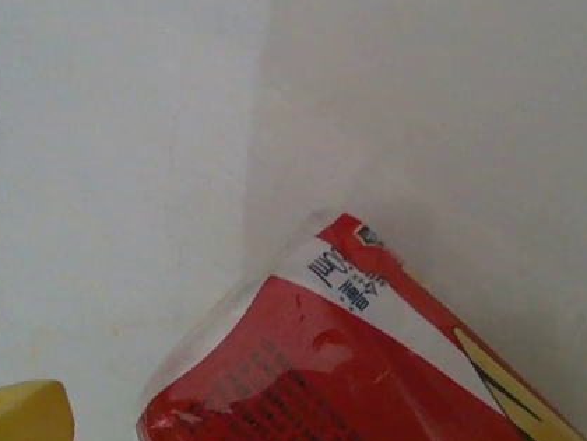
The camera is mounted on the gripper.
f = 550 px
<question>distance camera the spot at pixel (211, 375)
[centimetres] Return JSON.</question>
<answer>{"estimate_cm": 8.7}</answer>
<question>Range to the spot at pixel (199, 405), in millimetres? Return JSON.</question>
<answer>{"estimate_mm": 87}</answer>
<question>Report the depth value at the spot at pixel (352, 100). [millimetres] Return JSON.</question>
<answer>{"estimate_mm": 142}</answer>
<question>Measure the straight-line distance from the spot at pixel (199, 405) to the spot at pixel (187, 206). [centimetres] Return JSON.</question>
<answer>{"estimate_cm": 7.0}</answer>
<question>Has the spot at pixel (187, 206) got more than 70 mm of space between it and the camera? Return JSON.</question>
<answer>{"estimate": true}</answer>
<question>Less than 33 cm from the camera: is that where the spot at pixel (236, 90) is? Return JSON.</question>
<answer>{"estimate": true}</answer>
